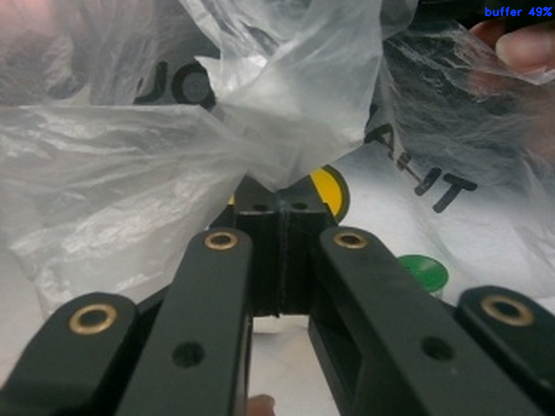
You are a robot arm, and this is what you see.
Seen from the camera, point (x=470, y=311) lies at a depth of 6 centimeters.
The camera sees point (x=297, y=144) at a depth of 11 centimeters.
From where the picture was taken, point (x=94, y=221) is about 14 centimeters away.
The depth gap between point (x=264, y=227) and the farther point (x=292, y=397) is 15 centimeters.
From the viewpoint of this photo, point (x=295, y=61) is 11 centimeters away.
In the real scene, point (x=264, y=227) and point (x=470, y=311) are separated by 5 centimeters, point to point.
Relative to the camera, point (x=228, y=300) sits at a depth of 6 centimeters.
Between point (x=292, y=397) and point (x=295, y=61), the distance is 21 centimeters.
